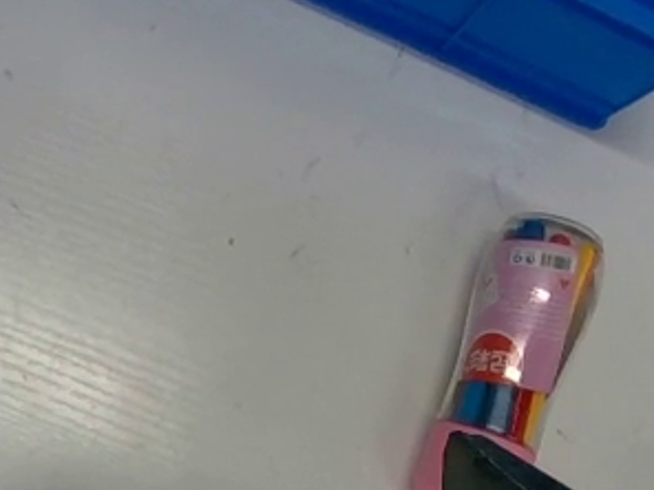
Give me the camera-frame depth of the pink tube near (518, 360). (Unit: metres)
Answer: about 0.350 metres
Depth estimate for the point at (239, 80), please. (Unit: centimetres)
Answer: about 38.6 centimetres
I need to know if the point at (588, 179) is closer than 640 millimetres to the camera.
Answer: yes
